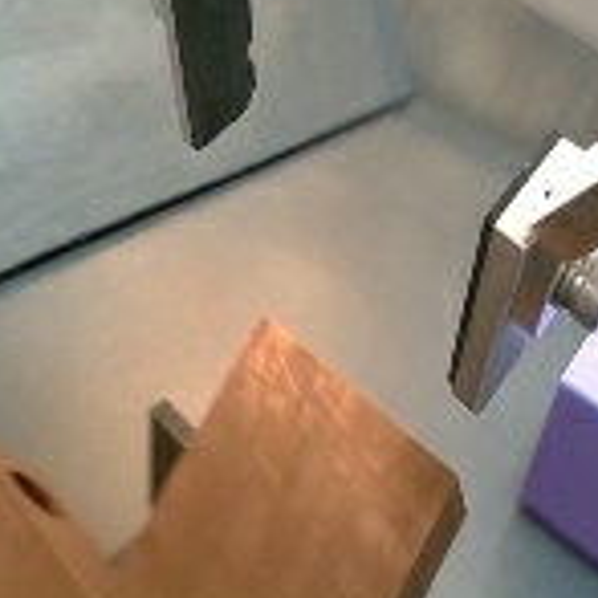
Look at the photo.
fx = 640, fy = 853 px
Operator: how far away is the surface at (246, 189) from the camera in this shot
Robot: 42.5 centimetres.
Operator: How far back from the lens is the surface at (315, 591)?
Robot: It's 14.0 centimetres away.
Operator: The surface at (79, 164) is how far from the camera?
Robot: About 35.4 centimetres.
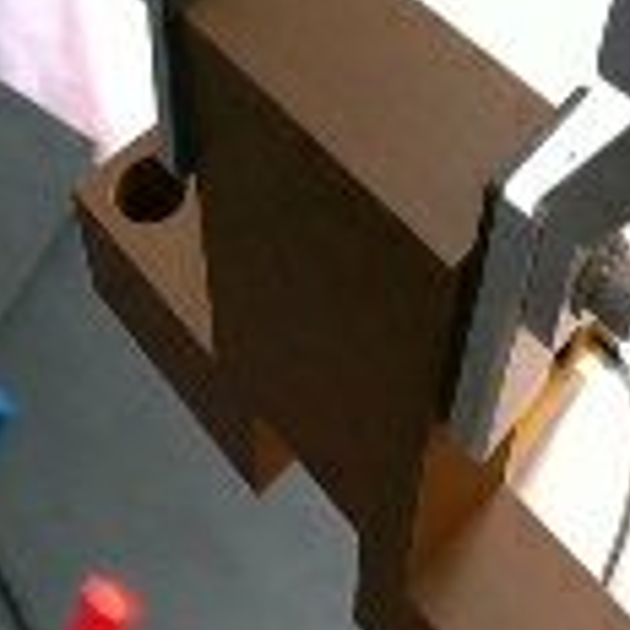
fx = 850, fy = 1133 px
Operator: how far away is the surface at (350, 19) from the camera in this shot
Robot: 14.4 centimetres.
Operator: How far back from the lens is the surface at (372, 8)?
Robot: It's 14.5 centimetres away.
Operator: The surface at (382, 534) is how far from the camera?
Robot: About 16.6 centimetres.
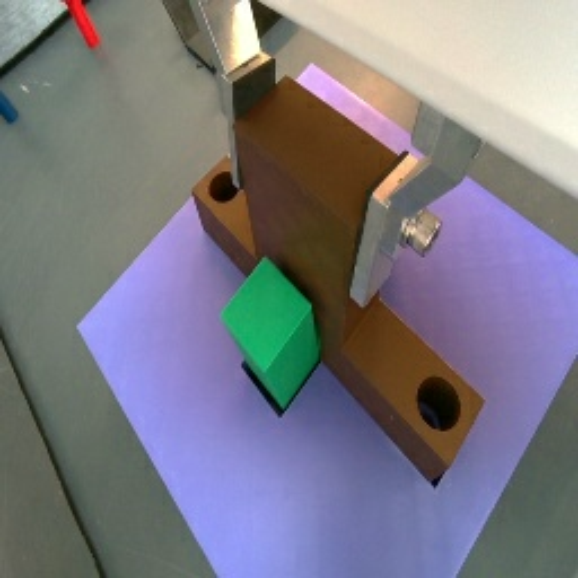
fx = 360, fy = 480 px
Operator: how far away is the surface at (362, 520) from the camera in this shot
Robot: 17.3 centimetres.
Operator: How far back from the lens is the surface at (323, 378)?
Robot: It's 19.9 centimetres away.
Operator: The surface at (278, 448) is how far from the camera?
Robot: About 19.0 centimetres.
